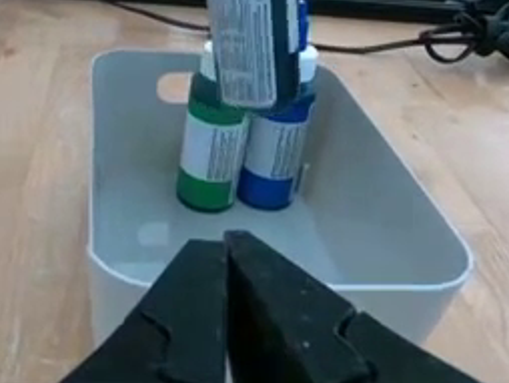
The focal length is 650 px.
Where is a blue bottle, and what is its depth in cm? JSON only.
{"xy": [257, 193], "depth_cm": 37.0}
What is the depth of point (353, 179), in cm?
32.8
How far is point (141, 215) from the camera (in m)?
0.37
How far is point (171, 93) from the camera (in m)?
0.38
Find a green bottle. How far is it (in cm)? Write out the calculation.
Location: (217, 127)
Edge pixels: (184, 124), (248, 132)
Size in pixels = sqrt((248 - 184)^2 + (132 - 124)^2) = 64 px
Real size: about 3.4 cm
Depth = focal length * real size / size in pixels = 650 * 3.4 / 64 = 34.5 cm
